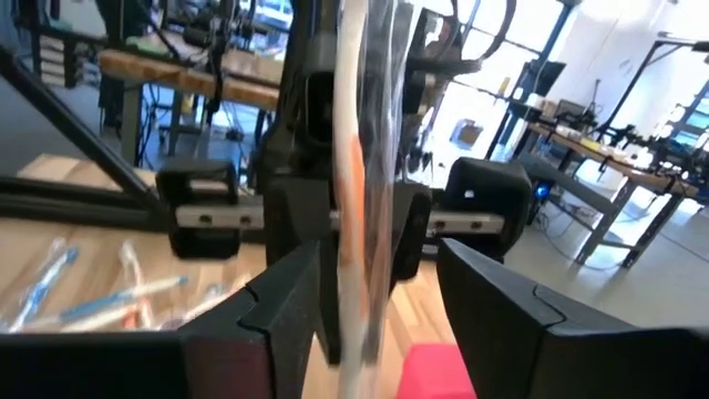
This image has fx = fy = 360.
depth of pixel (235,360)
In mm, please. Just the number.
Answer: 48
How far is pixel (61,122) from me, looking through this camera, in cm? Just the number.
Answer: 40.4
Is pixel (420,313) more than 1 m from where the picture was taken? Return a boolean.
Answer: False
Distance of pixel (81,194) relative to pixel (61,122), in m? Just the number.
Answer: 0.134
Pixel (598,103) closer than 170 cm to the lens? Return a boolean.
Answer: False
